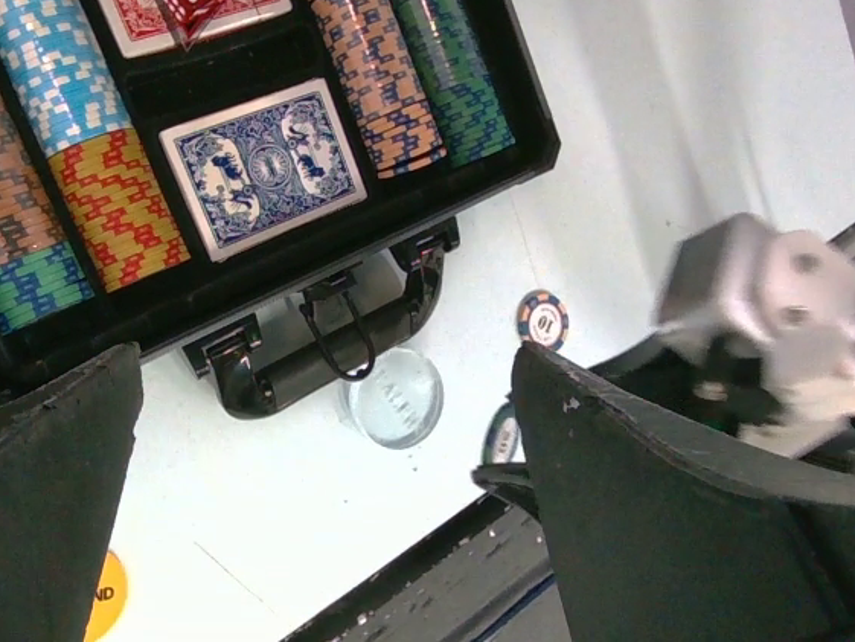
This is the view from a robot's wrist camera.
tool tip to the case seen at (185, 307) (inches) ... 6
